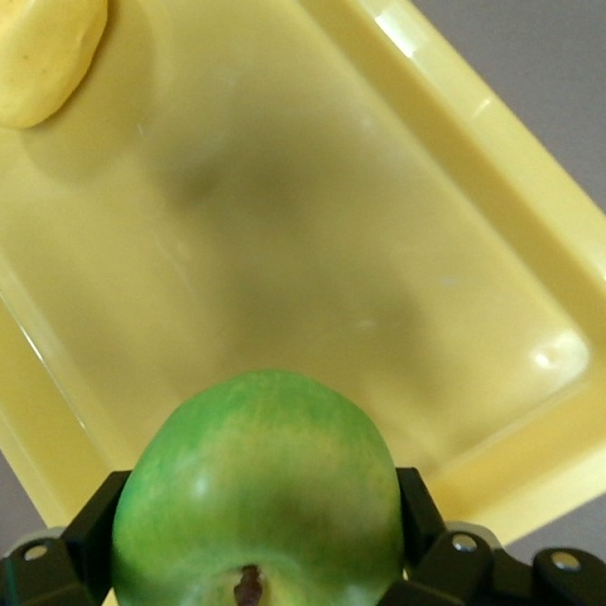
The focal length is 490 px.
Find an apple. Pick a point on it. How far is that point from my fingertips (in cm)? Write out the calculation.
Where the fingertips would meet: pixel (265, 482), depth ≈ 16.4 cm
Apple: pixel (261, 498), depth ≈ 11.5 cm
Forward = object depth - fingertip depth = 11.5 - 16.4 = -4.9 cm
Right of the fingertips ≈ 0.2 cm
Down from the fingertips ≈ -1.4 cm
Distance = sqrt(forward^2 + right^2 + down^2) = sqrt((-4.9)^2 + 0.2^2 + (-1.4)^2) = 5.1 cm
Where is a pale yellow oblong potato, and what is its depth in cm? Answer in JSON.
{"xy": [11, 59], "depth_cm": 20.2}
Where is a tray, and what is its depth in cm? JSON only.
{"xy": [287, 183], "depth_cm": 20.7}
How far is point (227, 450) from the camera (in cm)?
12.1
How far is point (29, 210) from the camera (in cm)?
25.9
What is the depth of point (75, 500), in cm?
23.7
